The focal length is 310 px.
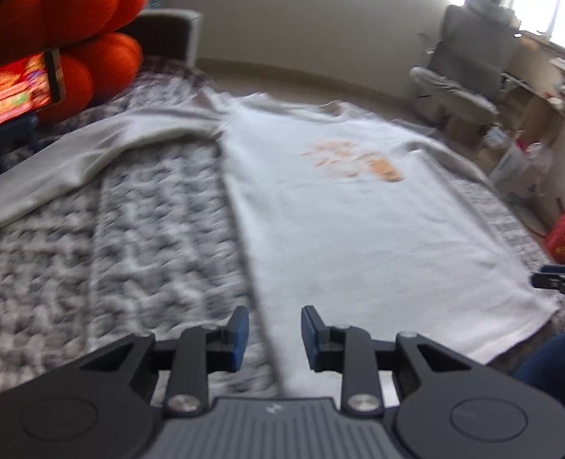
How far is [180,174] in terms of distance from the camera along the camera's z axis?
280 millimetres

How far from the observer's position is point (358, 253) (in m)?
0.255

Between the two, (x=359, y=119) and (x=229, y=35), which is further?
(x=229, y=35)

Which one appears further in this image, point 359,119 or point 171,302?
point 359,119

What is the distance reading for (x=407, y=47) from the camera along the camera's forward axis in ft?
6.240

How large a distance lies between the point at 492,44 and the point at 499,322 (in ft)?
5.987

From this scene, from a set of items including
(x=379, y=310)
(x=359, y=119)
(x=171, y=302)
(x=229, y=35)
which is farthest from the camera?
(x=229, y=35)

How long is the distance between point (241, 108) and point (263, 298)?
0.321 meters

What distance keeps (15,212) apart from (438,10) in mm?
2651

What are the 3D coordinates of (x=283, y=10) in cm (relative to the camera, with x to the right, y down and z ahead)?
(2.1, -144.0, 165.9)

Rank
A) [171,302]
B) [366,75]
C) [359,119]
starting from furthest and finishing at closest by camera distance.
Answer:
[366,75]
[359,119]
[171,302]

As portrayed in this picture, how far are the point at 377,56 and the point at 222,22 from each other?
112.5 cm

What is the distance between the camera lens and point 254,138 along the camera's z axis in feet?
1.174

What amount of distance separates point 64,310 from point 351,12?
2278mm

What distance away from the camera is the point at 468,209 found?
0.366m

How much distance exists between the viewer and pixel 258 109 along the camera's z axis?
43.9 cm

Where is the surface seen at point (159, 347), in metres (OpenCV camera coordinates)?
(-0.039, 0.038, 0.088)

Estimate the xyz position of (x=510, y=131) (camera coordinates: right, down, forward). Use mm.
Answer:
(1526, -667, 1569)

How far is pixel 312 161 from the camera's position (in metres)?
0.352

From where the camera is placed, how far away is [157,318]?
17.4cm

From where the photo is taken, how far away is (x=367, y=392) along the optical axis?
0.207ft

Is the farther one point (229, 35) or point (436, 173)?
point (229, 35)

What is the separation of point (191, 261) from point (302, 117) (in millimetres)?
317
